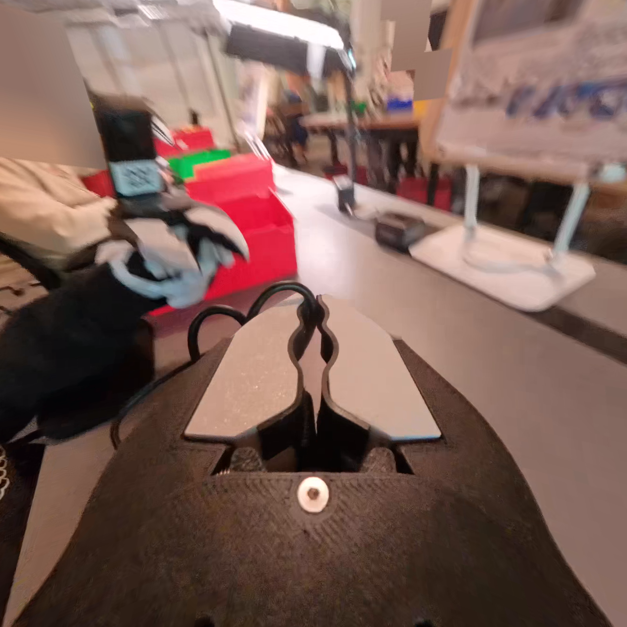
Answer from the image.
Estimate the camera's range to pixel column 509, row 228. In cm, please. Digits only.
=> 181.9
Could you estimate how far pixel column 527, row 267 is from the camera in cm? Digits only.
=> 40.2
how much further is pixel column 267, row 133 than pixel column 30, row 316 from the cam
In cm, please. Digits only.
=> 386.7
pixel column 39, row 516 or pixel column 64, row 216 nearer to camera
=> pixel column 39, row 516
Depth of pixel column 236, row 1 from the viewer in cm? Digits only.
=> 60.5
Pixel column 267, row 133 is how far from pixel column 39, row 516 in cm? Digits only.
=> 497.5
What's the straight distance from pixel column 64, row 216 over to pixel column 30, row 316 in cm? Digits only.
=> 63.1
